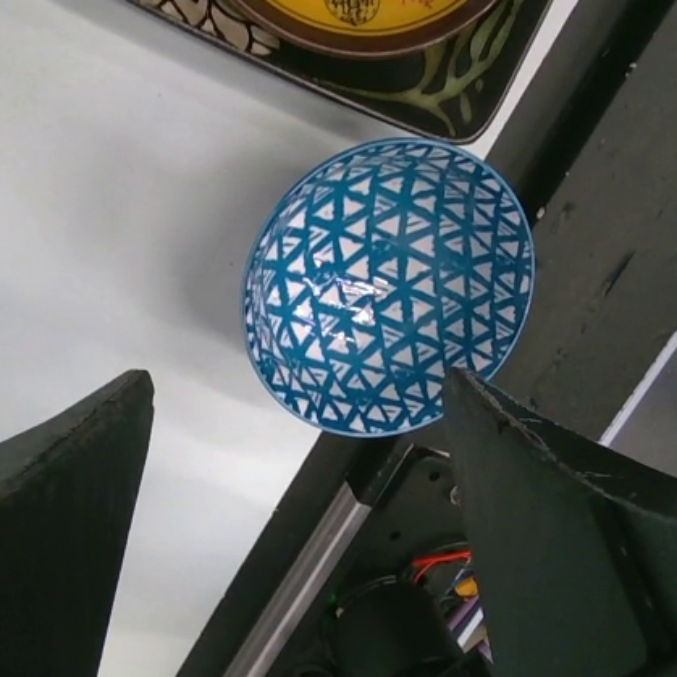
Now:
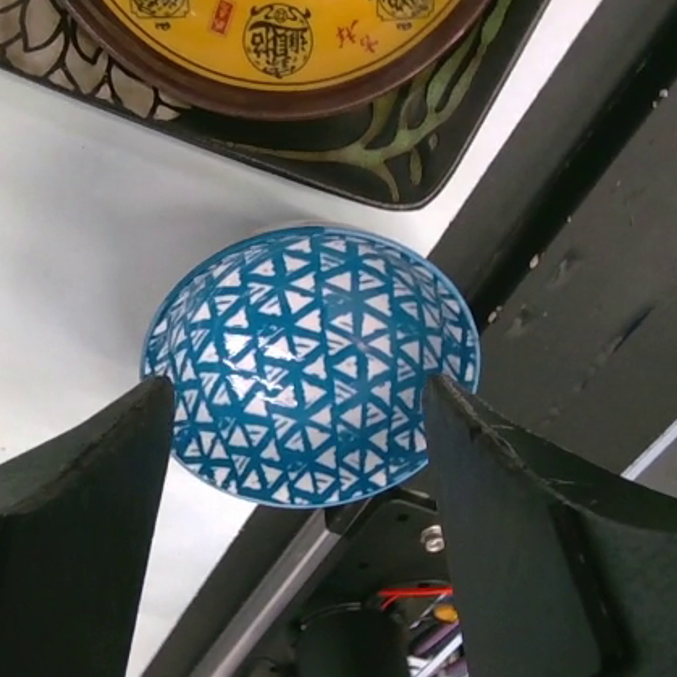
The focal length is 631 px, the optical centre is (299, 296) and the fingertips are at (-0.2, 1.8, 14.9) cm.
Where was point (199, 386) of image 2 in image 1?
[269, 326]
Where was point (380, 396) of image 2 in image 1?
[428, 335]
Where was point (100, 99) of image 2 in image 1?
[205, 31]
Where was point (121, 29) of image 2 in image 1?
out of view
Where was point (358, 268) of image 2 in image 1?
[408, 210]
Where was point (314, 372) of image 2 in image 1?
[362, 320]
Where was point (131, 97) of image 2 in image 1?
[230, 33]
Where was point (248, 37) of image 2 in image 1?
out of view
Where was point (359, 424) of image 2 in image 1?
[411, 362]
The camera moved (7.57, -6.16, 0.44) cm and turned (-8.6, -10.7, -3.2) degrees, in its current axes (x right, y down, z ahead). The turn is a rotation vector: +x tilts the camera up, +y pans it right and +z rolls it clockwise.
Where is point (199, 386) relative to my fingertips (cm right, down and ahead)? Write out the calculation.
Match in image 1: (269, 326)
Lens distortion: small
With the camera's turn undone = (269, 326) rotated by (8.6, 10.7, 3.2) degrees = (389, 232)
Disparity in x = 389 − 199 = 190 px
Pixels from centre = 389 − 299 = 90 px
Depth = (focal length × move right − pixels from centre × move ahead) / disparity = (631 × 7.57 − 90 × 0.44) / 190 = (4776.67 − 39.6) / 190 = 4737.07 / 190 = 24.9 cm
Right of the camera = (x − centre x) × depth / focal length = (199 − 299) × 24.9 / 631 = -3.9 cm
Down from the camera = (y − centre y) × depth / focal length = (386 − 296) × 24.9 / 631 = 3.6 cm
Offset = (right, down, depth) − fingertips = (-3.9, 3.6, 24.9) − (-0.2, 1.8, 14.9) = (-3.7, 1.8, 10.0) cm
Would closing now pinch that exact spot? no
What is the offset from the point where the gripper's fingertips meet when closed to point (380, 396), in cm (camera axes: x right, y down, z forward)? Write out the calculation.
Match in image 1: (428, 335)
Lens distortion: small
With the camera's turn undone = (428, 335) rotated by (8.6, 10.7, 3.2) degrees = (558, 250)
Disparity in x = 558 − 380 = 178 px
Pixels from centre = 558 − 299 = 259 px
Depth = (focal length × move right − pixels from centre × move ahead) / disparity = (631 × 7.57 − 259 × 0.44) / 178 = (4776.67 − 113.96) / 178 = 4662.71 / 178 = 26.2 cm
Right of the camera = (x − centre x) × depth / focal length = (380 − 299) × 26.2 / 631 = 3.4 cm
Down from the camera = (y − centre y) × depth / focal length = (396 − 296) × 26.2 / 631 = 4.2 cm
Offset = (right, down, depth) − fingertips = (3.4, 4.2, 26.2) − (-0.2, 1.8, 14.9) = (3.6, 2.4, 11.3) cm
Would closing now pinch that exact spot? no
